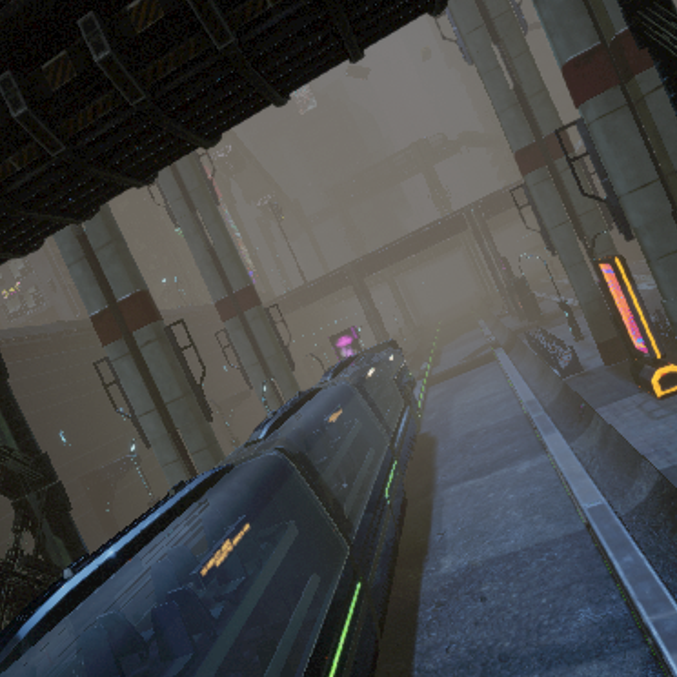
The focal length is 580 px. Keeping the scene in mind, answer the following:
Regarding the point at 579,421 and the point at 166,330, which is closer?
the point at 166,330

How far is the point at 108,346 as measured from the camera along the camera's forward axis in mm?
18690

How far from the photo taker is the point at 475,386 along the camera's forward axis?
4019 cm

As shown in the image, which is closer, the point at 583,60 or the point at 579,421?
the point at 583,60

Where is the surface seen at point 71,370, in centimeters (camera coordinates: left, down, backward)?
(1589, 195, -3371)

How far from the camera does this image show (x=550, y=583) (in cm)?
1394

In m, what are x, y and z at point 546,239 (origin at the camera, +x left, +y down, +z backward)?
(-9.02, -4.26, -26.17)

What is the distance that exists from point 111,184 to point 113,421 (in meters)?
29.3

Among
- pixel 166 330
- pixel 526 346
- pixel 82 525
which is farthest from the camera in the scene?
pixel 526 346

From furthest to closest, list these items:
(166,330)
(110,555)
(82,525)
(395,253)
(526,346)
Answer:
(395,253)
(526,346)
(82,525)
(166,330)
(110,555)

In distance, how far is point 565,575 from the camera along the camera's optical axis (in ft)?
45.9

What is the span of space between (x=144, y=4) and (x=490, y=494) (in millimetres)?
18453

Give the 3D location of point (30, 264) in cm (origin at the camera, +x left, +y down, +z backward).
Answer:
(2863, -673, -5268)

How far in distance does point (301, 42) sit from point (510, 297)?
49.5 metres

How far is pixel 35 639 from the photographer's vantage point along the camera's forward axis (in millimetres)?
5799

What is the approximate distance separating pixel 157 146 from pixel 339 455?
9.36 meters

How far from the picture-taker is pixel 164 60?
7.22m

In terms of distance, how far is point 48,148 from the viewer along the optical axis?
25.1 feet

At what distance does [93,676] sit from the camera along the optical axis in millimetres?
7513

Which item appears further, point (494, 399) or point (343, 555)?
point (494, 399)

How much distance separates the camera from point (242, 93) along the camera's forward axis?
838 centimetres

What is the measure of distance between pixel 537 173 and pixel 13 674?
81.8 feet

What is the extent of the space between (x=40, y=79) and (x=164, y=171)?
2256 centimetres
